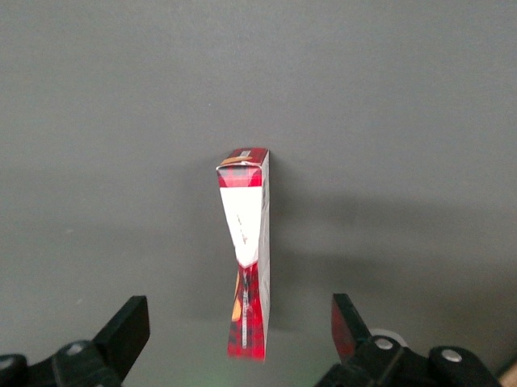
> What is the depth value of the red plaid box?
Roughly 24.4 centimetres.
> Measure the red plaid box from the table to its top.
Roughly 12.7 centimetres.
